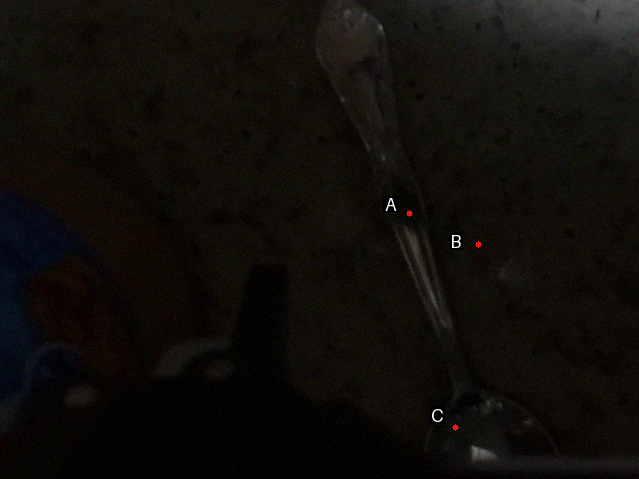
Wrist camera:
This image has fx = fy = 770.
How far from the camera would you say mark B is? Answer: 21 cm
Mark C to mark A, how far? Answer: 7 cm
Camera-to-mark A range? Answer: 21 cm
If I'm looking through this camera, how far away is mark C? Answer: 23 cm
